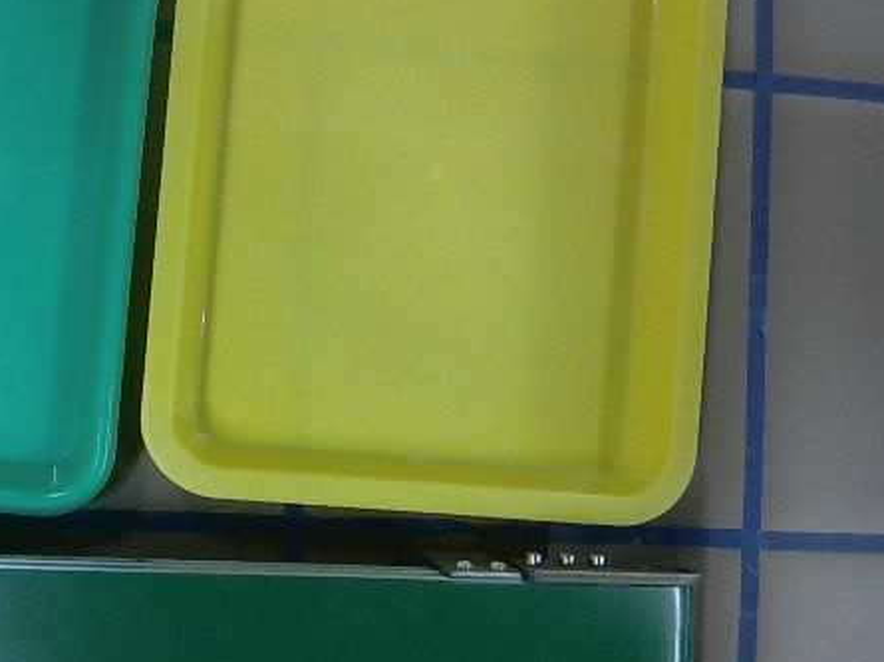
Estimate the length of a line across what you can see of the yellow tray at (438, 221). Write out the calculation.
Physical size ≈ 26.1 cm
Opposite edges: (163, 174), (710, 211)
Size in the image = √((710 - 163)² + (211 - 174)²) = 548 px
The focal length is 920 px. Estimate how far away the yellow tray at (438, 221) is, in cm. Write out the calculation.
Distance from the camera = focal length · physical size / size in the image = 920 · 26.1 / 548 = 43.8 cm
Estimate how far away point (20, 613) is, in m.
0.372
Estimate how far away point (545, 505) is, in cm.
43.3
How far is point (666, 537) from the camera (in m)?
0.469
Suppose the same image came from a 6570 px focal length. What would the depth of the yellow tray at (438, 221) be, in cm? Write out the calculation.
Distance from the camera = focal length · physical size / size in the image = 6570 · 26.1 / 548 = 312.9 cm
